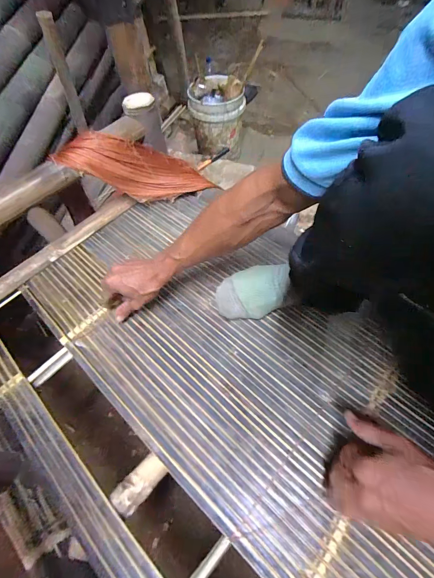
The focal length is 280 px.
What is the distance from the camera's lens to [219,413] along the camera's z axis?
0.46 meters

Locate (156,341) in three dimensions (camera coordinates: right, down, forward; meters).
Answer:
(-0.110, 0.098, 0.545)

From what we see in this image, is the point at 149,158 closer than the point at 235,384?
No

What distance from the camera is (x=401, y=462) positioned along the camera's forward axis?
28.5 cm

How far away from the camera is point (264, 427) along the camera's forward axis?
0.44 metres

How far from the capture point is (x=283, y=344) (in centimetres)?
51.4

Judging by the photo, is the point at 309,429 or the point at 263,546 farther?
the point at 309,429

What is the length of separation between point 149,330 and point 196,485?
0.27m

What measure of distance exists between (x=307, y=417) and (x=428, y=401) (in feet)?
0.66

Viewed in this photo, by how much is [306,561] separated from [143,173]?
77.3 centimetres

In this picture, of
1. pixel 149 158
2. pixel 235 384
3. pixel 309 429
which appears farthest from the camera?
pixel 149 158

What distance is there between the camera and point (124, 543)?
385mm

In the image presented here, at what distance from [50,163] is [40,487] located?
0.60m

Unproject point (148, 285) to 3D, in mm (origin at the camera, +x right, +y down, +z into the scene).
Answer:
(-116, -8, 497)

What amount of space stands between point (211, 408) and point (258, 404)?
0.08 m

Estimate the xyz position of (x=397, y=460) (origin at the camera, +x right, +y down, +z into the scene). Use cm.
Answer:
(19.0, 18.0, 28.9)

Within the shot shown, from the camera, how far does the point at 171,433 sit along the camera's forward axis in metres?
0.45

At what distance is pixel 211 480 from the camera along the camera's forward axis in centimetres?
41.2

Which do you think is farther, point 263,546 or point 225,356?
point 225,356

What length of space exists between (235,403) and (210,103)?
4.744 ft

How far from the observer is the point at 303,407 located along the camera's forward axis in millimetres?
453

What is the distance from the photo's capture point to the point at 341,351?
1.636ft

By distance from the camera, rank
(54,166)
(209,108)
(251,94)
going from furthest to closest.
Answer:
1. (251,94)
2. (209,108)
3. (54,166)
